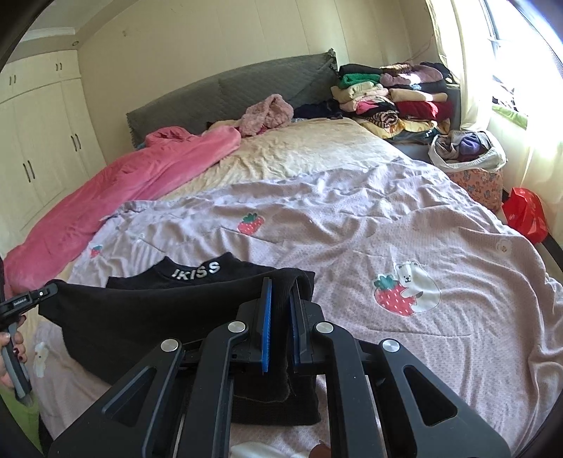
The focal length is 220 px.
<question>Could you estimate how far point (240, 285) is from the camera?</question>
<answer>Around 0.132 metres.</answer>
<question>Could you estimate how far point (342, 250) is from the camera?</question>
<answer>Around 0.325 metres.</answer>
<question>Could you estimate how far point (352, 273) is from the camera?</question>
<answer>Around 0.286 metres.</answer>
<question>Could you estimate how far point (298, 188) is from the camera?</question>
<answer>Around 0.519 metres.</answer>
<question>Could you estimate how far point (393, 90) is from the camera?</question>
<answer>Around 1.158 metres.</answer>
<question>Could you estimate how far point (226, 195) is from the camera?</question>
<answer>Around 0.585 metres.</answer>
